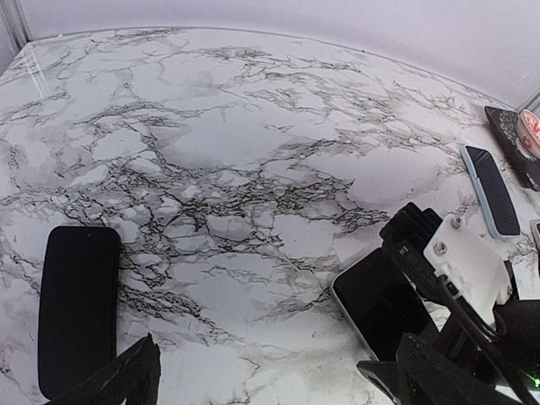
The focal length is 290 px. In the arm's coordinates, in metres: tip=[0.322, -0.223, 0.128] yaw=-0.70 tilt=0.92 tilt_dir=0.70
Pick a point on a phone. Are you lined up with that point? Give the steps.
Phone: pixel (79, 278)
Where the gripper would land if it went straight down: (244, 349)
Offset right in the picture ≈ -0.135 m
Offset up in the picture ≈ 0.041 m
Picture right, in the arm's axes = (cos(yaw), sin(yaw)) = (cos(-0.70), sin(-0.70)) = (0.765, -0.644)
Picture up, in the arm's axes = (-sin(yaw), cos(yaw)) = (0.644, 0.765)
Move = offset right × picture right + offset up × picture up = -0.135 × (0.765, -0.644) + 0.041 × (0.644, 0.765) = (-0.077, 0.118) m
Goal = tip + move = (0.322, -0.223) + (-0.077, 0.118) = (0.245, -0.105) m
Length of the move = √((-0.077)² + 0.118²) = 0.141 m
Lined up (within 0.02 m)? 0.141 ≥ 0.02, so no
